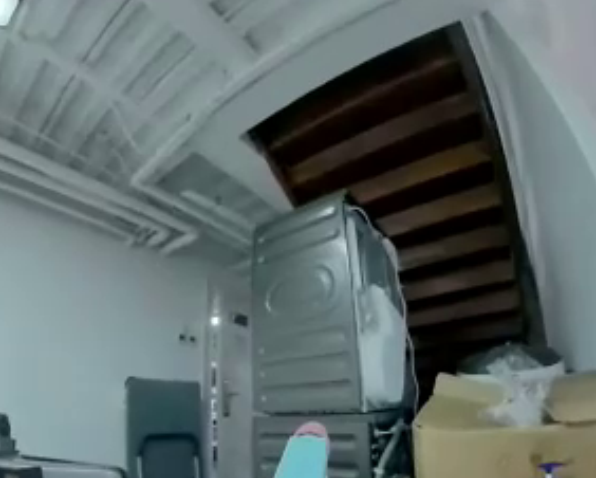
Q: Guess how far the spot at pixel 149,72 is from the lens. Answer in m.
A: 1.74
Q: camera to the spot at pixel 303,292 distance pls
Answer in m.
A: 1.21
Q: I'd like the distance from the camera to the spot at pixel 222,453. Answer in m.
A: 2.38
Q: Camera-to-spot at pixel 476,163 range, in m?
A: 1.73
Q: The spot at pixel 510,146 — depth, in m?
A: 1.85
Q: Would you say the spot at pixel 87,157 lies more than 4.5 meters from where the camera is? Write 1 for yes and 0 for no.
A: 0
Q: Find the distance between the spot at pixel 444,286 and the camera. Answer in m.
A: 2.23
